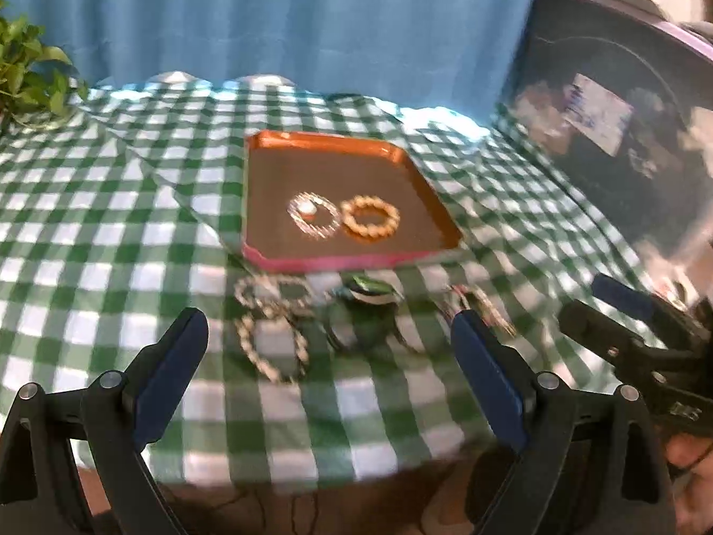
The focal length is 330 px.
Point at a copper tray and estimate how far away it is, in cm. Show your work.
Location: (286, 164)
Edge pixels: (244, 200), (445, 207)
Apparent size = sqrt((445 - 244)**2 + (207 - 200)**2) = 201 px
Real size ~ 25.4 cm
Distance from the camera = focal length * real size / apparent size = 330 * 25.4 / 201 = 41.7 cm
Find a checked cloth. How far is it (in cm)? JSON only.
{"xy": [55, 251], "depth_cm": 25.8}
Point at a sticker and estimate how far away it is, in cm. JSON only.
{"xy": [594, 112], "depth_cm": 45.4}
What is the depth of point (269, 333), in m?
0.26
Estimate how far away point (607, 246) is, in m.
0.43
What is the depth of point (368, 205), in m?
0.41
